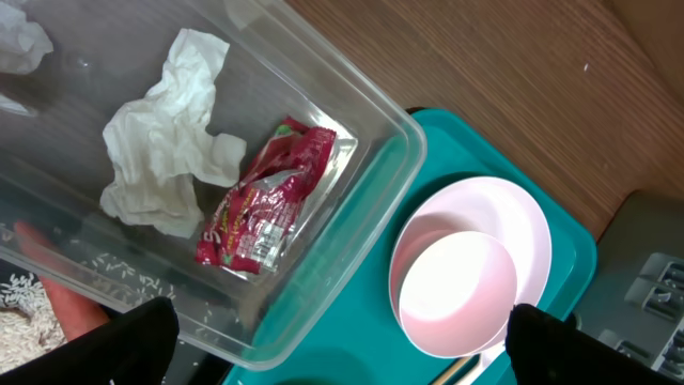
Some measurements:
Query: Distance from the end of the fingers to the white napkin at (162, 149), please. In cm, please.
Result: It measures 20.3 cm.
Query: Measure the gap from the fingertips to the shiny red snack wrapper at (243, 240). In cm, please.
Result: About 17.4 cm straight-line.
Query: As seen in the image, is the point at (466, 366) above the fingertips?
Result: No.
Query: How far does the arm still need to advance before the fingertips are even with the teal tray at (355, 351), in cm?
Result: Close to 17.0 cm.
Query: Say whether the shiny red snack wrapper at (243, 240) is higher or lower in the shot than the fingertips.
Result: In the shot, the shiny red snack wrapper at (243, 240) appears higher than the fingertips.
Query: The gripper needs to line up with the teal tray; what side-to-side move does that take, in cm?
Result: 1.3 cm right to line up with the teal tray.
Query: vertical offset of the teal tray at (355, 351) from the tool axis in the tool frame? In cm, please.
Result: For the arm to point straight at the teal tray at (355, 351), its up/down shift in the gripper's own frame is 22.1 cm down.
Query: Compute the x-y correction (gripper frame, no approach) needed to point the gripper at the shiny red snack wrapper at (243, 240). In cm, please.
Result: The in-plane displacement from the gripper axis to the shiny red snack wrapper at (243, 240) amounts to 7.2 cm left and 7.0 cm down.
